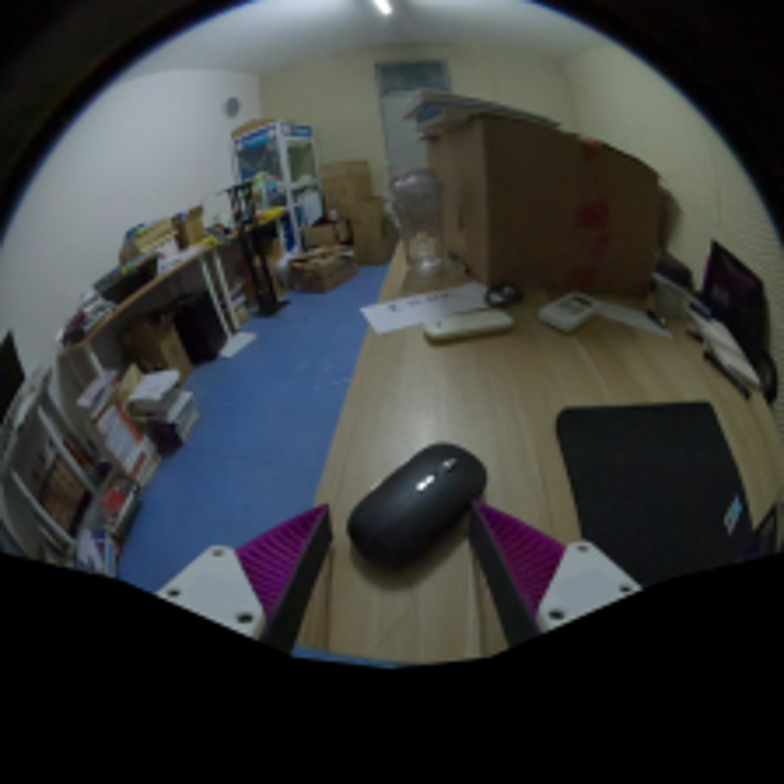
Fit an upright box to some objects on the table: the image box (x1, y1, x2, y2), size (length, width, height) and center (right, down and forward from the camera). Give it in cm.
- black computer mouse: [346, 444, 486, 567], [9.2, 4.6, 3.9], [1.8, 7.5, 18.3] cm

